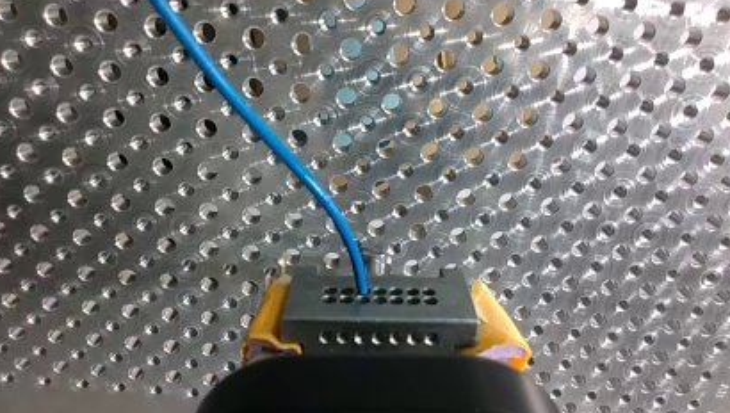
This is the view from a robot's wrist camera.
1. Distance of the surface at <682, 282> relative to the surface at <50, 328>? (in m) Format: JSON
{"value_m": 0.326}
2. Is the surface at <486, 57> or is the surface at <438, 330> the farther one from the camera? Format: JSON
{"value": "surface at <486, 57>"}
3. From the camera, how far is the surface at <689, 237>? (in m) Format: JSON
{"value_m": 0.261}
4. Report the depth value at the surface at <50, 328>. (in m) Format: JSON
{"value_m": 0.281}
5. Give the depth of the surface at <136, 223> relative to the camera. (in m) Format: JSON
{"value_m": 0.258}
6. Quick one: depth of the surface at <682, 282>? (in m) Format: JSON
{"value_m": 0.269}
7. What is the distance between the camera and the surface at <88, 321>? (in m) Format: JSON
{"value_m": 0.280}
